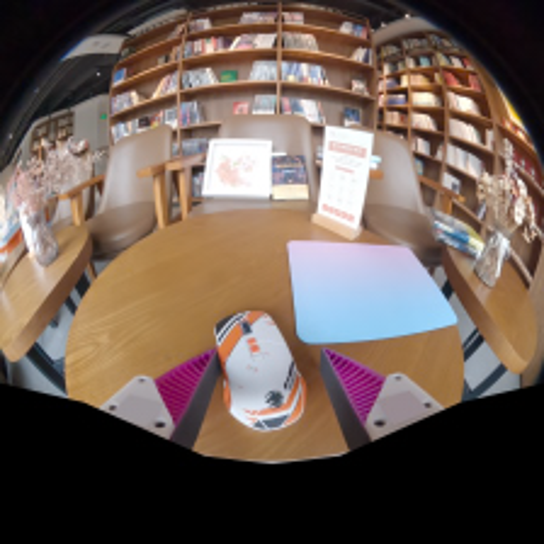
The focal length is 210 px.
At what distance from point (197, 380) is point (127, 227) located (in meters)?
0.77

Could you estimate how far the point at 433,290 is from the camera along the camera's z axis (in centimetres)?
28.1

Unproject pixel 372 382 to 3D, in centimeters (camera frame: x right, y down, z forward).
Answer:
(5.5, 6.1, 9.5)

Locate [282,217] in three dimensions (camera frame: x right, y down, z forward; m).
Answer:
(0.024, -0.120, 0.464)

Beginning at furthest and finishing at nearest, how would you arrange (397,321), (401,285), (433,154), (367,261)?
(433,154), (367,261), (401,285), (397,321)

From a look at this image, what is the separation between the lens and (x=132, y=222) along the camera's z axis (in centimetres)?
68.1

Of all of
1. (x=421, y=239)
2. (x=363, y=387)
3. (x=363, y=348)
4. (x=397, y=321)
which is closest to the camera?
(x=363, y=387)

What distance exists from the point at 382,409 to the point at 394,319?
0.657 ft

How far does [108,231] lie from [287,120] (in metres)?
0.94

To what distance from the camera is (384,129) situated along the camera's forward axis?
2.54 m

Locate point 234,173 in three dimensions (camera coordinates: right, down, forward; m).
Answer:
(-0.163, -0.420, 0.840)

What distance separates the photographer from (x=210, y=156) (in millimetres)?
813

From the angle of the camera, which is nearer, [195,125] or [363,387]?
[363,387]

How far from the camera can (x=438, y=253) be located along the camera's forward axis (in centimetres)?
61.7

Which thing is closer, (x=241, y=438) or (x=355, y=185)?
(x=241, y=438)

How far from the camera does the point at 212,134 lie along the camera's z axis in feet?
5.42

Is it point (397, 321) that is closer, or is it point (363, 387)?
point (363, 387)

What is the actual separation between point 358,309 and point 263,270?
14.5 cm

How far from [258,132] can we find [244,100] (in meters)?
1.12

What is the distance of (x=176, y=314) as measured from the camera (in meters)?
0.24

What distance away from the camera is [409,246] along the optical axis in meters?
0.61

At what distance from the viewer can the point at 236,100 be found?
1469 mm

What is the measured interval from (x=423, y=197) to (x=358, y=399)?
297.9 cm
